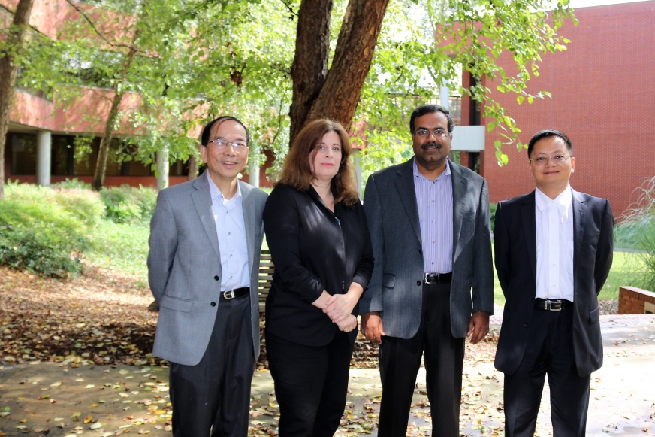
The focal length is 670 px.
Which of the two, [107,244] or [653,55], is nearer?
[107,244]

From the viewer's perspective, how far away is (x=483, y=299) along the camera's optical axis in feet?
12.1

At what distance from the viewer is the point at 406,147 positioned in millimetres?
9662

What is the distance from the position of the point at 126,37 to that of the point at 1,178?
5.02m

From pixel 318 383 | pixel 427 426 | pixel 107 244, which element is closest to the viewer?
pixel 318 383

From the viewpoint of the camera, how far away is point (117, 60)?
57.2 ft

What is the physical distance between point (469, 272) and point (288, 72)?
18.7ft

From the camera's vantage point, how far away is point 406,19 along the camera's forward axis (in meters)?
12.1

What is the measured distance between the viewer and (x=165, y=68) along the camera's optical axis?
9.78 m

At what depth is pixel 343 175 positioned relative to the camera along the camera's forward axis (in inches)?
139

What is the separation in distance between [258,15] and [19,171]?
2625 centimetres

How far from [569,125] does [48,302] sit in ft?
79.5

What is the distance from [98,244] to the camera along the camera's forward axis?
1735cm

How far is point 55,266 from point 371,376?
8.86m

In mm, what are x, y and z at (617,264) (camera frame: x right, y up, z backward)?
(7865, -1246, -17783)

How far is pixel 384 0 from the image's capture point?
655 centimetres

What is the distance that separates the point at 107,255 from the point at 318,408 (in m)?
14.8

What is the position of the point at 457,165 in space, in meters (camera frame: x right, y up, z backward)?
(0.77, 0.31, -3.90)

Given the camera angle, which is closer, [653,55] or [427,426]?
[427,426]

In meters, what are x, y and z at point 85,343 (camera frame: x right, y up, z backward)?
(-2.64, -1.36, -7.51)

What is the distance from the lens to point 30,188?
20.6 m

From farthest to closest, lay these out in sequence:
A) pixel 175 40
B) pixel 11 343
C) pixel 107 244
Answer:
1. pixel 107 244
2. pixel 175 40
3. pixel 11 343

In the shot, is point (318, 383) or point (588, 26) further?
point (588, 26)
